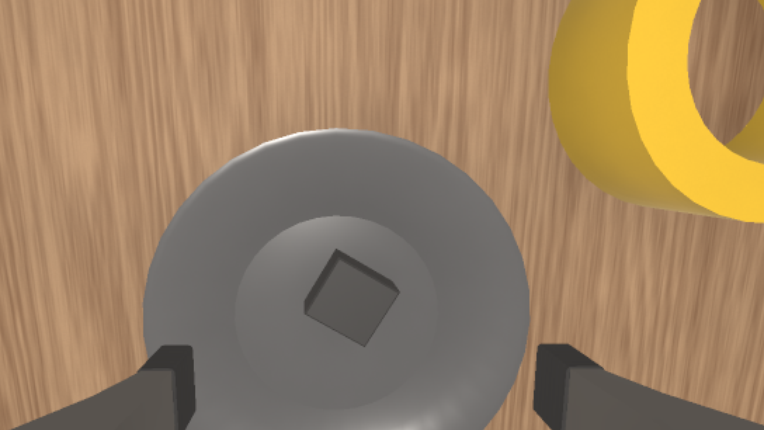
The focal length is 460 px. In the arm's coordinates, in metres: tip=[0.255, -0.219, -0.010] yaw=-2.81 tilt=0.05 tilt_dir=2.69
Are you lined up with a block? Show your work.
Block: pixel (350, 298)
Spot straight below the gripper: (343, 298)
Offset right in the picture ≈ 0.003 m
Offset up in the picture ≈ 0.000 m
Picture right, in the arm's axes = (cos(yaw), sin(yaw)) = (cos(-2.81), sin(-2.81)) = (-0.946, -0.326)
Picture up, in the arm's axes = (-sin(yaw), cos(yaw)) = (0.326, -0.946)
Move = offset right × picture right + offset up × picture up = 0.003 × (-0.946, -0.326) + 0.000 × (0.326, -0.946) = (-0.003, -0.001) m
Target = tip + move = (0.255, -0.219) + (-0.003, -0.001) = (0.252, -0.220) m
Length of the move = √((-0.003)² + (-0.001)²) = 0.003 m
Lined up (within 0.02 m)? 0.003 < 0.02, so yes
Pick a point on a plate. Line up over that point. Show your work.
Plate: pixel (274, 257)
Spot straight below the gripper: (343, 298)
Offset right in the picture ≈ -0.027 m
Offset up in the picture ≈ 0.013 m
Picture right, in the arm's axes = (cos(yaw), sin(yaw)) = (cos(-2.81), sin(-2.81)) = (-0.946, -0.326)
Picture up, in the arm's axes = (-sin(yaw), cos(yaw)) = (0.326, -0.946)
Move = offset right × picture right + offset up × picture up = -0.027 × (-0.946, -0.326) + 0.013 × (0.326, -0.946) = (0.030, -0.003) m
Target = tip + move = (0.255, -0.219) + (0.030, -0.003) = (0.285, -0.222) m
Length of the move = √(0.030² + (-0.003)²) = 0.030 m
Lined up to begin with (within 0.02 m)? 0.030 ≥ 0.02, so no
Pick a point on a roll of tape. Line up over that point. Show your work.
Roll of tape: pixel (643, 73)
Spot straight below the gripper: (343, 298)
Offset right in the picture ≈ 0.092 m
Offset up in the picture ≈ 0.079 m
Picture right, in the arm's axes = (cos(yaw), sin(yaw)) = (cos(-2.81), sin(-2.81)) = (-0.946, -0.326)
Picture up, in the arm's axes = (-sin(yaw), cos(yaw)) = (0.326, -0.946)
Move = offset right × picture right + offset up × picture up = 0.092 × (-0.946, -0.326) + 0.079 × (0.326, -0.946) = (-0.061, -0.105) m
Target = tip + move = (0.255, -0.219) + (-0.061, -0.105) = (0.194, -0.324) m
Length of the move = √((-0.061)² + (-0.105)²) = 0.121 m
Lined up to begin with (within 0.02 m)? 0.121 ≥ 0.02, so no
